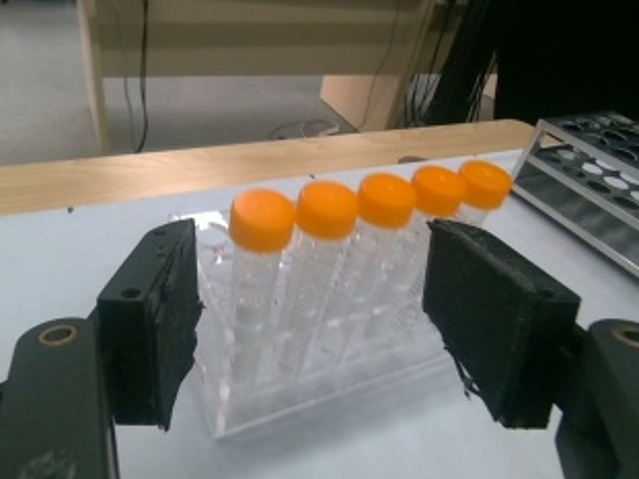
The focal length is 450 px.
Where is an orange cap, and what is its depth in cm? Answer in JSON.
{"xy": [261, 210], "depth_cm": 15.1}
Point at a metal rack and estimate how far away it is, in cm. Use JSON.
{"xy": [607, 175], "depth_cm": 35.2}
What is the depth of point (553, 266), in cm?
34.1
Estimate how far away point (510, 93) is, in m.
1.33
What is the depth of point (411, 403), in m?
0.23
